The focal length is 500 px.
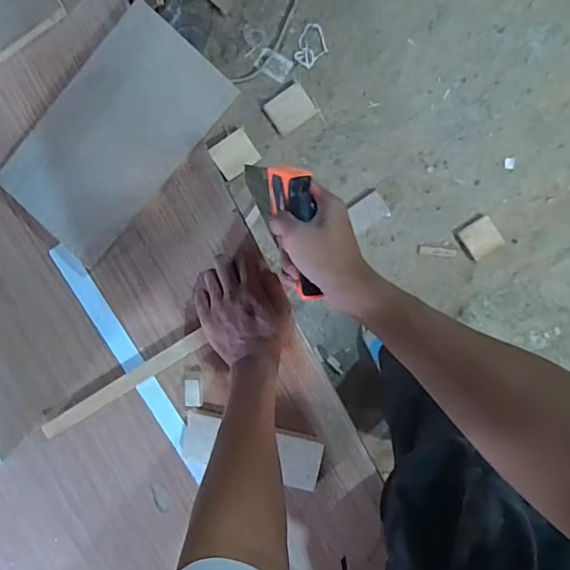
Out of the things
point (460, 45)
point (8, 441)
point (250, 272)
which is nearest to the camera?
point (250, 272)

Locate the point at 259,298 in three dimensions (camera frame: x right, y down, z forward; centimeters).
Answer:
(-2.9, 1.7, 54.2)

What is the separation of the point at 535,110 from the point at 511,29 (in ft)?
0.63

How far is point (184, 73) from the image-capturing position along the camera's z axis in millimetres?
552

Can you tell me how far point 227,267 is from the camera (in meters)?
0.55

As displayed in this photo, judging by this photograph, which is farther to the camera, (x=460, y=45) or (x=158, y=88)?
(x=460, y=45)

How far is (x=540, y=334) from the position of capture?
1.27 meters

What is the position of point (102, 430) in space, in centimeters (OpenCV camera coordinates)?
(-22.7, 18.2, 60.1)

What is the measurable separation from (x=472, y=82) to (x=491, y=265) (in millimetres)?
445

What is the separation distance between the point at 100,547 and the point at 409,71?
3.978ft

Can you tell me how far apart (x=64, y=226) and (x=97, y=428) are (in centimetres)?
24.7

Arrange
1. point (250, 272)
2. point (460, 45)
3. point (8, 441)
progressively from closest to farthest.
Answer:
point (250, 272)
point (8, 441)
point (460, 45)

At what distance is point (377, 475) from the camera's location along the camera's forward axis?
584 mm

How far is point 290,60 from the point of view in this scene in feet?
4.26

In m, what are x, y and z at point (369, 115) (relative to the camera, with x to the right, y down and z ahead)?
(0.208, -0.416, 1.304)

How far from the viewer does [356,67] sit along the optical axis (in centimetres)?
129.7

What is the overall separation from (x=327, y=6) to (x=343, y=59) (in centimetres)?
12.8

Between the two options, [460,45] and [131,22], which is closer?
[131,22]

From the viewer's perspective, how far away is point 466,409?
35.4 cm

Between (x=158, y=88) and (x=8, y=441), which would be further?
(x=8, y=441)

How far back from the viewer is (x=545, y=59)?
4.088 feet

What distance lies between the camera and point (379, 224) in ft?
4.26

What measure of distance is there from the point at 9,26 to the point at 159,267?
31.8 cm
